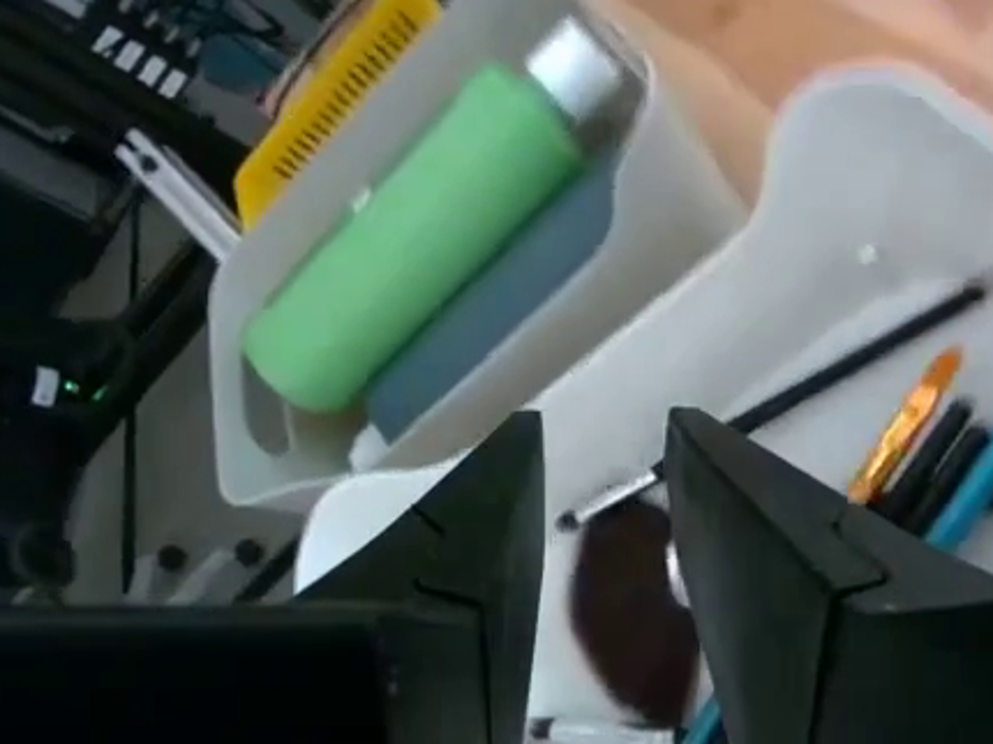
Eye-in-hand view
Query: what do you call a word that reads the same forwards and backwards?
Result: it's called a palindrome.
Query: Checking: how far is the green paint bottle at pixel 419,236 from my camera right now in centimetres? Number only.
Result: 25.1
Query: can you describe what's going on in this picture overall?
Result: a dark two-fingered gripper is reaching over a couple of white plastic bins. one bin holds a green cylinder with a silvery end and a grey-blue block-like item, and the other has pens or brushes and a dark brown oval thing. there's some dark equipment and cables off to the left.
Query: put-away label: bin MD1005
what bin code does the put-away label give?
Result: MD1005
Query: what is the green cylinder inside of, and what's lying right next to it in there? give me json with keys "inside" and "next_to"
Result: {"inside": "white plastic bin", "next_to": "grey-blue block-like item"}
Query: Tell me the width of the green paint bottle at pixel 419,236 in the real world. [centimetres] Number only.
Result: 4.4
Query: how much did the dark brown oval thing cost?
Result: can't tell from the photo
